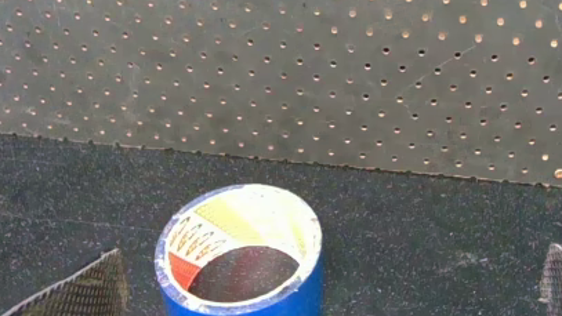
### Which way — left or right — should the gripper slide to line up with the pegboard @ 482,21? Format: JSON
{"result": "right"}

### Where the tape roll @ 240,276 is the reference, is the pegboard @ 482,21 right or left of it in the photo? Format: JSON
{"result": "right"}

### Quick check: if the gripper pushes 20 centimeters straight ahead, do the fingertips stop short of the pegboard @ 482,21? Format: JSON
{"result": true}

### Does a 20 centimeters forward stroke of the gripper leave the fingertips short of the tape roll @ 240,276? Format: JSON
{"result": false}

